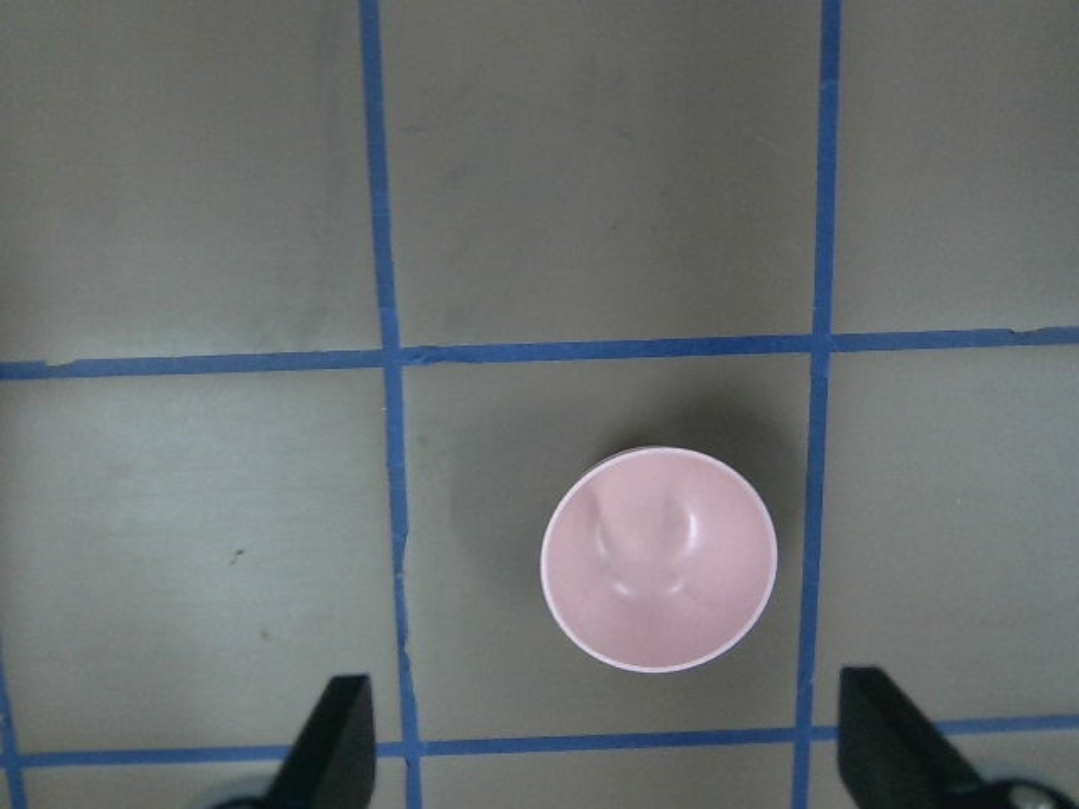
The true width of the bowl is 0.119 m.
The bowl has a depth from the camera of 0.446 m.
